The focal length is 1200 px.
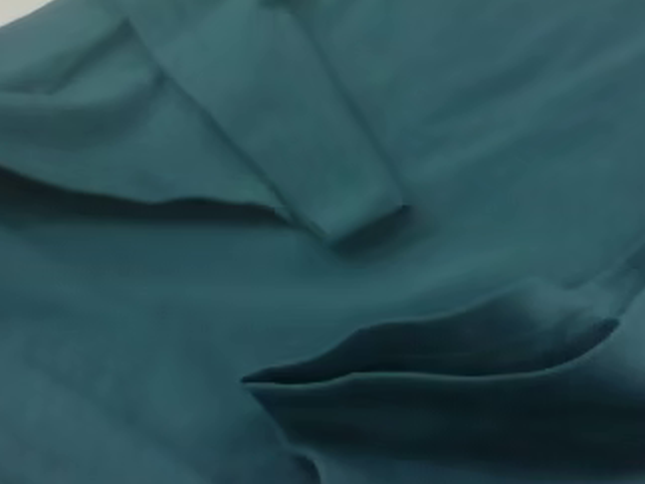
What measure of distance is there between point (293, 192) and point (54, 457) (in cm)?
12.2

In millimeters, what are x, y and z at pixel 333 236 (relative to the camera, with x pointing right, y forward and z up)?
(4, 395, 2)

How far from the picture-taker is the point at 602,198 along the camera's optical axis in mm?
405

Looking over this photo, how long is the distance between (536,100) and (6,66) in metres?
0.202

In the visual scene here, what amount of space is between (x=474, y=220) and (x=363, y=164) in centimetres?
4.4

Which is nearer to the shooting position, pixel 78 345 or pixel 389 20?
pixel 78 345

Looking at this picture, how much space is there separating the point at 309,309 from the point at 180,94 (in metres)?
0.117

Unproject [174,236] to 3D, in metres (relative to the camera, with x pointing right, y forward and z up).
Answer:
(-0.050, 0.405, 0.002)

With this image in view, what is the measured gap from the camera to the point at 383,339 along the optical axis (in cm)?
33.2

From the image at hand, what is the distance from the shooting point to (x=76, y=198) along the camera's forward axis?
0.415 meters

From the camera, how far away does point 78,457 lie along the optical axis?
343 mm

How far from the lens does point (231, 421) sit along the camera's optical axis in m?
0.351

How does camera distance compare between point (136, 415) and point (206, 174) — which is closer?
point (136, 415)

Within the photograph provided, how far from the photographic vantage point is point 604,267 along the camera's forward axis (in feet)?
1.247

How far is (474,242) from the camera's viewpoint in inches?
15.58

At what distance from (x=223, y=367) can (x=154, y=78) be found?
14.0cm

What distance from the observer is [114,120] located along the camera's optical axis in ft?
1.431

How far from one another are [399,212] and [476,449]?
10.1cm

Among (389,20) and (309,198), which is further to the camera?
(389,20)

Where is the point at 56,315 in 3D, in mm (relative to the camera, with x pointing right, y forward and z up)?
(-84, 382, -23)

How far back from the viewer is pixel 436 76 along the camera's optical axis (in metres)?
0.457
